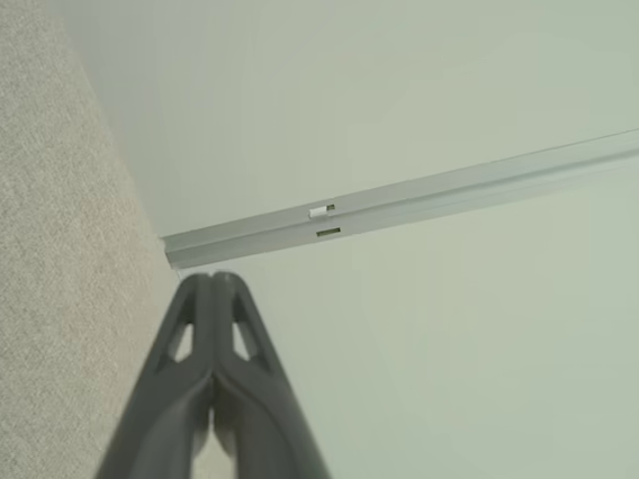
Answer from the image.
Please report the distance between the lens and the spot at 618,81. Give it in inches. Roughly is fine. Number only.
25
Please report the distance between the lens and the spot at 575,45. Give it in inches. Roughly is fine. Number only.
24
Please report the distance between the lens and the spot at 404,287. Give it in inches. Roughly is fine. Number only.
31
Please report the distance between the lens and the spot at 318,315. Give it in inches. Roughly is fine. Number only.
32
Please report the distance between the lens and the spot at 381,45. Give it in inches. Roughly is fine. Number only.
23
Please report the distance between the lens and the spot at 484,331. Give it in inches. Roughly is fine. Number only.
33
